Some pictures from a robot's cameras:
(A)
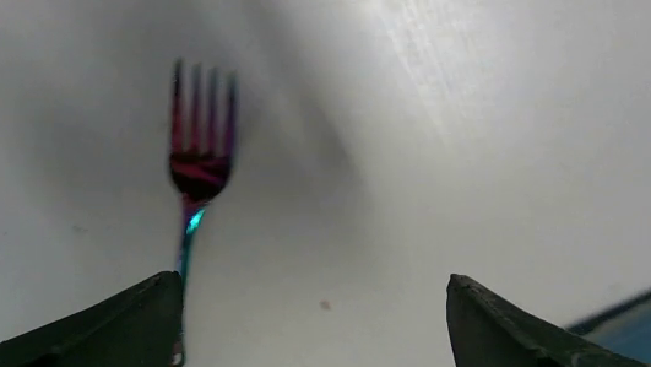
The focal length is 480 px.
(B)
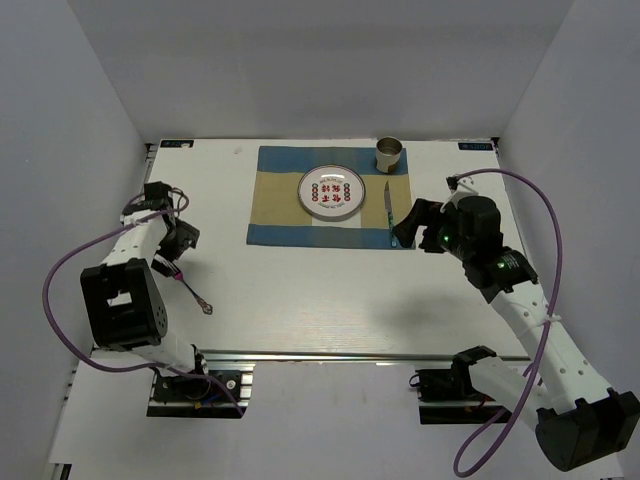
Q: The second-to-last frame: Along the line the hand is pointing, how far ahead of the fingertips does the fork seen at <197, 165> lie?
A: Depth-wise, along the approach, the fork seen at <197, 165> lies in front of the fingers by 69 mm.
